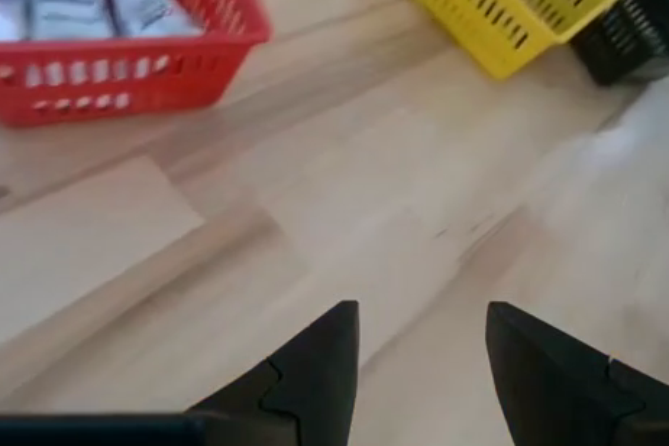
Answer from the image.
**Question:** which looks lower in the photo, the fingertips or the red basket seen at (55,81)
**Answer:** In the photo, the fingertips appear lower than the red basket seen at (55,81).

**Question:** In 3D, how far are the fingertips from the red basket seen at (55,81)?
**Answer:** I'd put it at 160mm.

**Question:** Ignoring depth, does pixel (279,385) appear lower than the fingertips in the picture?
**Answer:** Yes.

